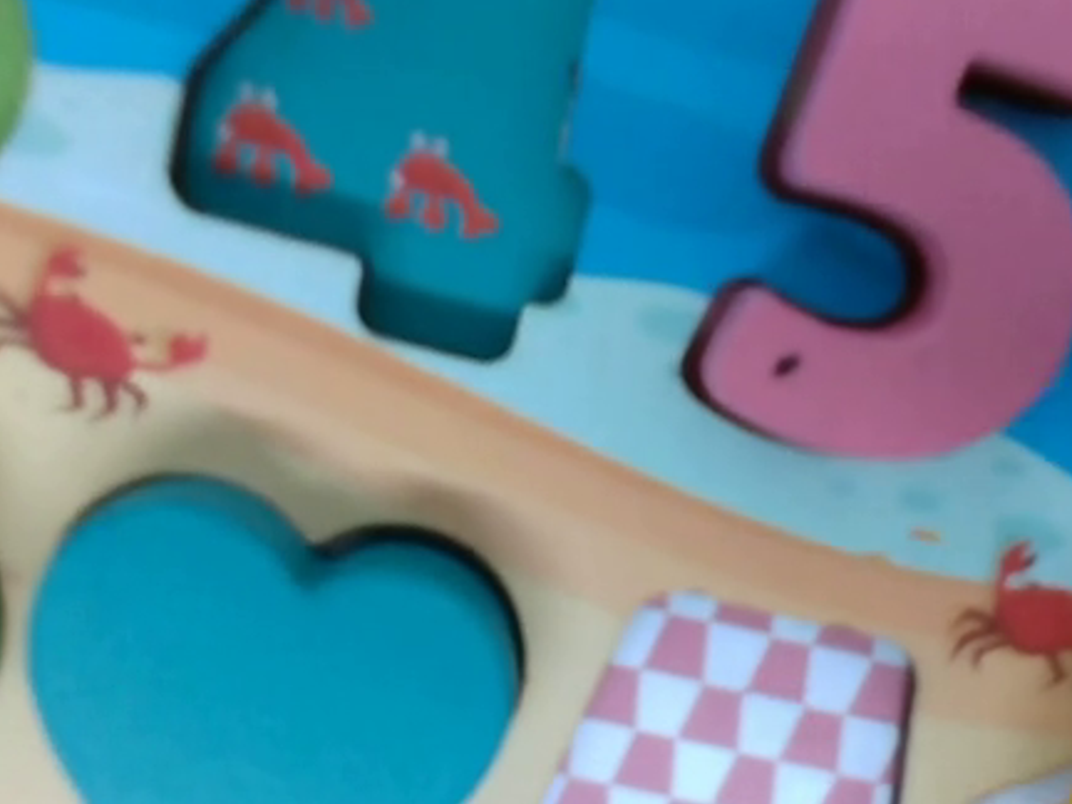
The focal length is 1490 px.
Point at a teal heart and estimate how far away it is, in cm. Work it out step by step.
Location: (241, 693)
Edges: (80, 789), (454, 549)
Size in pixels = sqrt((454 - 80)**2 + (789 - 549)**2) = 444 px
True size ~ 2.8 cm
Distance from the camera = focal length * true size / size in pixels = 1490 * 2.8 / 444 = 9.4 cm
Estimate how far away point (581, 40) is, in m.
0.095
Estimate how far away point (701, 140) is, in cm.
9.5
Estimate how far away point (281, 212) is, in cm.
9.6
